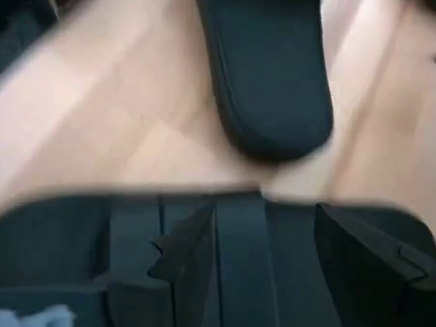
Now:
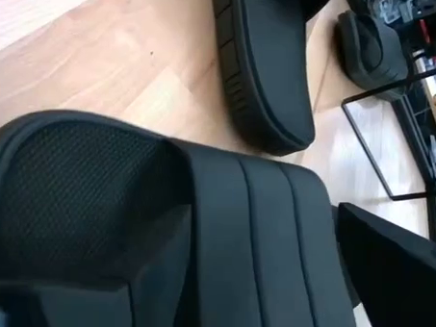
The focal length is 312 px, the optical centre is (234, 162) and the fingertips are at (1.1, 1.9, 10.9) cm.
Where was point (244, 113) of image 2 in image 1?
[235, 137]
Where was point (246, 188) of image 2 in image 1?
[159, 227]
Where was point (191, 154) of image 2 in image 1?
[113, 212]
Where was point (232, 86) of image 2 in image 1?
[223, 115]
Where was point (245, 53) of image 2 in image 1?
[221, 79]
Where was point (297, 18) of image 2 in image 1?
[308, 6]
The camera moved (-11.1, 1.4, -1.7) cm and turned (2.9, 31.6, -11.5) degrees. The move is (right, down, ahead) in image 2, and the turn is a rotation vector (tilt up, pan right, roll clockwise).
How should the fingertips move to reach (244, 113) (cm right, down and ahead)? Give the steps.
In image 1: (235, 137)
Lens distortion: small
Corrected for the turn = (235, 137) rotated by (-2.9, -31.6, 11.5) degrees = (50, 132)
Shift in x = 50 - 244 = -194 px
Pixels from centre = 50 - 234 = -184 px
Depth = (focal length * move right - pixels from centre * move ahead) / shift = (312 * (-11.1) - (-184) * (-1.7)) / (-194) = (-3463.2 - 312.8) / (-194) = -3776 / (-194) = 19.5 cm
Right of the camera = (x - centre x) * depth / focal length = (244 - 234) * 19.5 / 312 = 0.6 cm
Down from the camera = (y - centre y) * depth / focal length = (113 - 162) * 19.5 / 312 = -3.1 cm
Offset = (right, down, depth) - fingertips = (0.6, -3.1, 19.5) - (1.1, 1.9, 10.9) = (-0.5, -5.0, 8.6) cm
If I closed now, would that point be between the fingertips? no
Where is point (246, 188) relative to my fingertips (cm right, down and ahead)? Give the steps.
In image 1: (159, 227)
Lens distortion: small
Corrected for the turn = (159, 227) rotated by (-2.9, -31.6, 11.5) degrees = (-103, 228)
Shift in x = -103 - 246 = -349 px
Pixels from centre = -103 - 234 = -337 px
Depth = (focal length * move right - pixels from centre * move ahead) / shift = (312 * (-11.1) - (-337) * (-1.7)) / (-349) = (-3463.2 - 572.9) / (-349) = -4036.1 / (-349) = 11.6 cm
Right of the camera = (x - centre x) * depth / focal length = (246 - 234) * 11.6 / 312 = 0.4 cm
Down from the camera = (y - centre y) * depth / focal length = (188 - 162) * 11.6 / 312 = 1.0 cm
Offset = (right, down, depth) - fingertips = (0.4, 1.0, 11.6) - (1.1, 1.9, 10.9) = (-0.7, -0.9, 0.7) cm
If I closed now, would that point be between the fingertips? maybe
